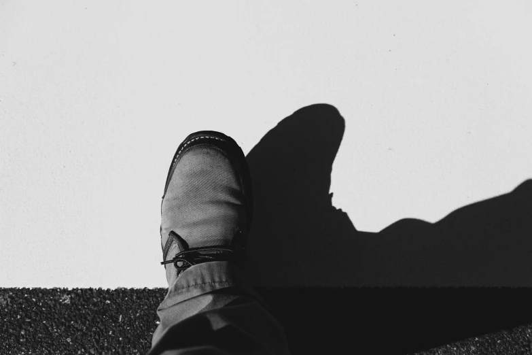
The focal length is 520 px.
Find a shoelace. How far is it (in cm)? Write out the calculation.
Location: (198, 256)
Edges: (161, 262), (238, 253)
Size in the image = sqrt((238 - 161)^2 + (262 - 253)^2) = 78 px
Real size: about 9.2 cm
Distance = focal length * real size / size in the image = 520 * 9.2 / 78 = 61.3 cm
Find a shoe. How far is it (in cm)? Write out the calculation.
Location: (205, 204)
Edges: (171, 284), (217, 132)
Size in the image = sqrt((217 - 171)^2 + (284 - 132)^2) = 159 px
Real size: about 19.8 cm
Distance = focal length * real size / size in the image = 520 * 19.8 / 159 = 64.8 cm
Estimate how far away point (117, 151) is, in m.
0.686
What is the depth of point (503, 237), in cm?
66.8
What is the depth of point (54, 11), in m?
0.710
